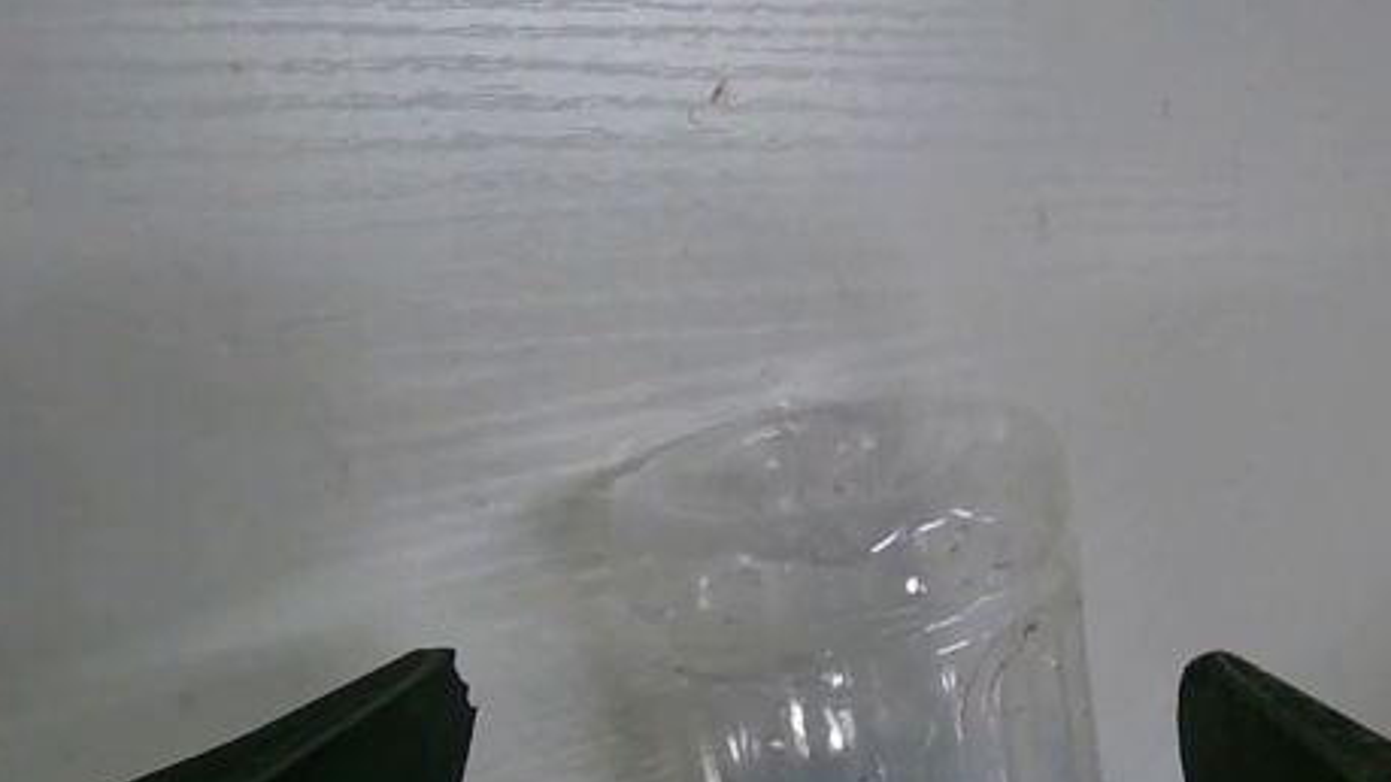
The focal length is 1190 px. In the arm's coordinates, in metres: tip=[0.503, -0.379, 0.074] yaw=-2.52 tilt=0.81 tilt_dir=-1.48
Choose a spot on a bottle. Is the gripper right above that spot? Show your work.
Bottle: at (847, 580)
Going straight down, the gripper lands at: (692, 591)
Offset right in the image ≈ 0.027 m
Offset up in the image ≈ -0.001 m
Image right, in the arm's axes = (cos(yaw), sin(yaw)) = (cos(-2.52), sin(-2.52)) = (-0.813, -0.582)
Image up, in the arm's axes = (-sin(yaw), cos(yaw)) = (0.582, -0.813)
Move = offset right × image right + offset up × image up = 0.027 × (-0.813, -0.582) + (-0.001) × (0.582, -0.813) = (-0.023, -0.015) m
Target = tip + move = (0.503, -0.379) + (-0.023, -0.015) = (0.480, -0.394) m
Length of the move = √((-0.023)² + (-0.015)²) = 0.027 m
Lined up (within 0.02 m)? 0.027 ≥ 0.02, so no
